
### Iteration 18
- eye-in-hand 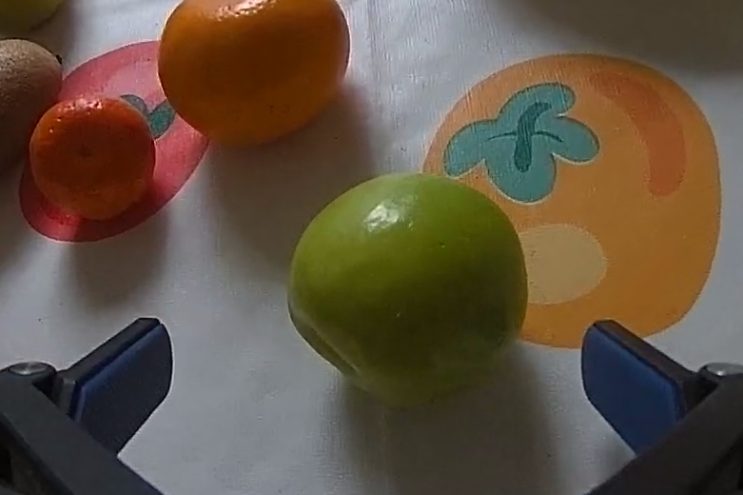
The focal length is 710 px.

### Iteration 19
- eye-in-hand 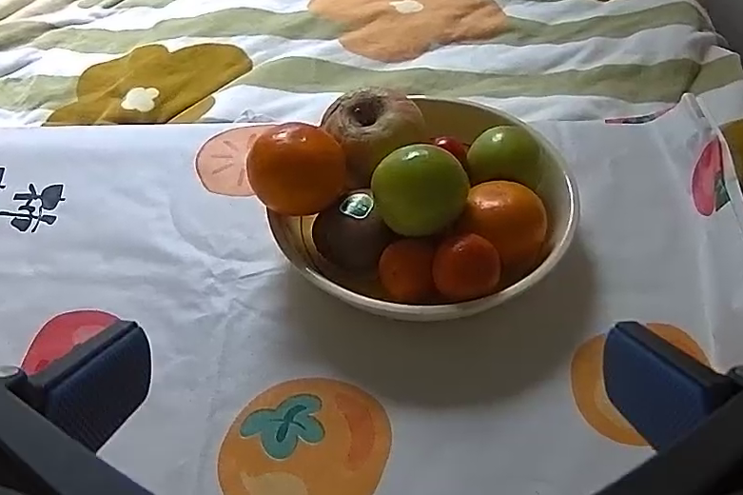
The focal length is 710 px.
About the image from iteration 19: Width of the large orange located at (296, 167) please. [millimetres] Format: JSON {"value_mm": 62}
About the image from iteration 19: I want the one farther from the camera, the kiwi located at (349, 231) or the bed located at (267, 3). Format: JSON {"value": "bed"}
